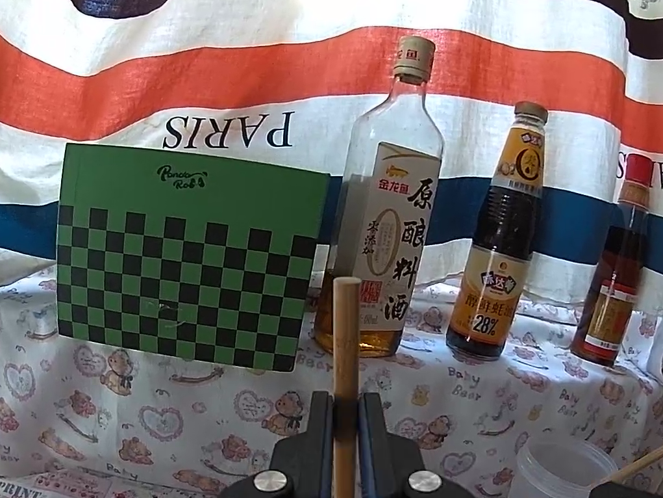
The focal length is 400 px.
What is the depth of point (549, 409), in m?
0.347
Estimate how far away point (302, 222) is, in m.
0.237
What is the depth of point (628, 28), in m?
0.316
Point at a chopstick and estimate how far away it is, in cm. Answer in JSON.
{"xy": [347, 287], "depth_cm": 10.3}
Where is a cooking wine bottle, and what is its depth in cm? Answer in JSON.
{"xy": [390, 184], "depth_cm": 27.5}
